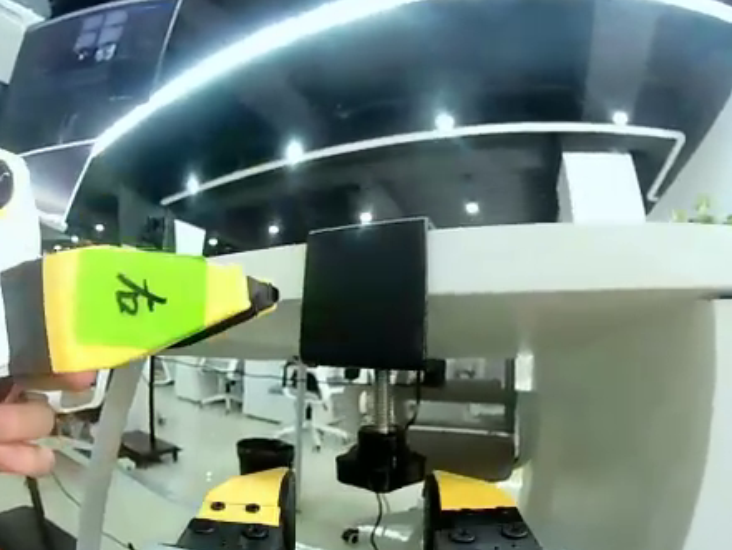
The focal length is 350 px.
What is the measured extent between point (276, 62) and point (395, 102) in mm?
1128

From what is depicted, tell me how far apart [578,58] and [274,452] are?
3.347 metres

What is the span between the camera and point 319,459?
75.95 inches

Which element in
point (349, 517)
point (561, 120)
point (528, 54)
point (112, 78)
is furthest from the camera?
point (561, 120)

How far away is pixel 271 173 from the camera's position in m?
3.936

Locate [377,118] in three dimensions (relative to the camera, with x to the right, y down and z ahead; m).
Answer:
(0.113, -1.515, 3.161)

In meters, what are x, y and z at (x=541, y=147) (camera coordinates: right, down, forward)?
(1.768, -1.329, 3.075)

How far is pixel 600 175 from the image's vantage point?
2.688 metres

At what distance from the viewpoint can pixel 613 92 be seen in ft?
7.293

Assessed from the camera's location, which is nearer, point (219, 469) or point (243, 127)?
point (219, 469)

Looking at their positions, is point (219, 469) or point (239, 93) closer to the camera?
point (219, 469)

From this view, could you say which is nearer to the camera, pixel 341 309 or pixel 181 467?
pixel 341 309

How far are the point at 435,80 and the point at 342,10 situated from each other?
1.190 metres

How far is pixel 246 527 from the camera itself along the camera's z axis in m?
0.064

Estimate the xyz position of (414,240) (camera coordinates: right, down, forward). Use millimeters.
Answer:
(17, -12, 122)

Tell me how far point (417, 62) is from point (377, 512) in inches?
119.60

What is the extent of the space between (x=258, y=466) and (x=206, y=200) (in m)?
4.034

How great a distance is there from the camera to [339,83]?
277.4cm

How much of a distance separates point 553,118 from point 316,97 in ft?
7.322

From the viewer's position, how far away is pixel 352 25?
7.124 ft

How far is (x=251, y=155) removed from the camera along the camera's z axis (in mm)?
3671

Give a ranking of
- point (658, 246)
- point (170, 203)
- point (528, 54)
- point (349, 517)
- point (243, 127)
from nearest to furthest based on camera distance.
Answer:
point (658, 246), point (349, 517), point (528, 54), point (243, 127), point (170, 203)

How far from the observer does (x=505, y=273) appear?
11.0 centimetres
